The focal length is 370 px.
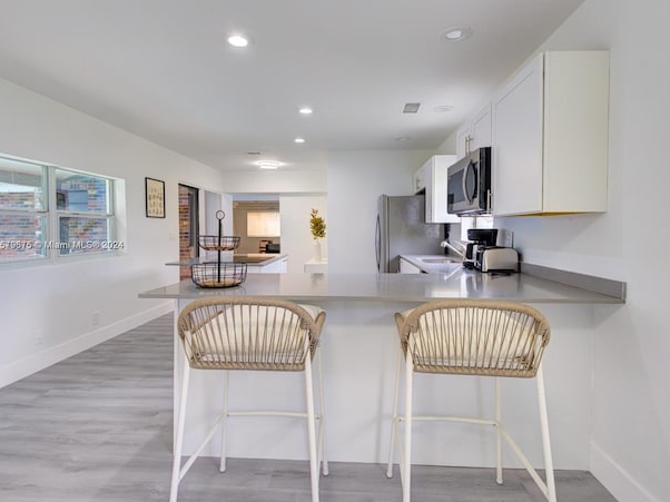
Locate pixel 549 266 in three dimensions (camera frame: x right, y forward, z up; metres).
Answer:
(1.24, 2.17, -0.09)

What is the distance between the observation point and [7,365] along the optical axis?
293 centimetres

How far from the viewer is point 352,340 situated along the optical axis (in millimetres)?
1906

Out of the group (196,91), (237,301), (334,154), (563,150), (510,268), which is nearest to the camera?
(237,301)

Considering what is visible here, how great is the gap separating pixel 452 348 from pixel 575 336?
82cm

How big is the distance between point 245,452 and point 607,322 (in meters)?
1.88

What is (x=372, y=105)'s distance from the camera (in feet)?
10.8

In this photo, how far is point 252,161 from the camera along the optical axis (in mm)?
6071

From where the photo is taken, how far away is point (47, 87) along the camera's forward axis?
9.68 ft

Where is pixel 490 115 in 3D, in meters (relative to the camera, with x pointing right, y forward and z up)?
(0.95, 2.29, 0.84)

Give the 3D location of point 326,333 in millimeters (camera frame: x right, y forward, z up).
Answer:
(-42, 1905, -416)

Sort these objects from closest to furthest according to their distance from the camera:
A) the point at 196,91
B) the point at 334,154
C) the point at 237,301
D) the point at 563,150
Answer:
the point at 237,301, the point at 563,150, the point at 196,91, the point at 334,154

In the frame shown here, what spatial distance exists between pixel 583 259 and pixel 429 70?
1.61 m

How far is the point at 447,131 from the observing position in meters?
4.24

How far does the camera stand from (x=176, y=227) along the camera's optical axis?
5506mm

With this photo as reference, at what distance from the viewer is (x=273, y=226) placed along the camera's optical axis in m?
11.0

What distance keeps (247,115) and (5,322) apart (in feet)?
8.53

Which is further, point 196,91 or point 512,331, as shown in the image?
point 196,91

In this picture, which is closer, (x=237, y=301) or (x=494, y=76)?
(x=237, y=301)

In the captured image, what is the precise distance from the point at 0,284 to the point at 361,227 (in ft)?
12.8

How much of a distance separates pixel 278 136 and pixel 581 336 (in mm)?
3629

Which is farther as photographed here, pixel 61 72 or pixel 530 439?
pixel 61 72

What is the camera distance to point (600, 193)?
168 centimetres
